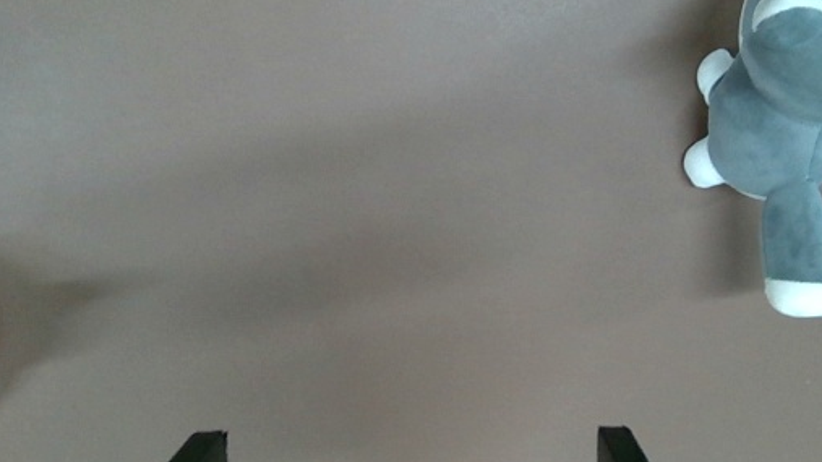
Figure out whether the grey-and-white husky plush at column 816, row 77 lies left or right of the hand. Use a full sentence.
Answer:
To reach the grey-and-white husky plush at column 816, row 77, the hand has to go right.
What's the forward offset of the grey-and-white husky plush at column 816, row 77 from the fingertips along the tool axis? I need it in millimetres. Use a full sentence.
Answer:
The grey-and-white husky plush at column 816, row 77 lies ahead of the gripper tips, along the gripper axis, by 228 mm.
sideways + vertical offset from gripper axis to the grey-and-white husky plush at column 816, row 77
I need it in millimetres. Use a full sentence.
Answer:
It's 233 mm right and 115 mm up in the gripper's frame.
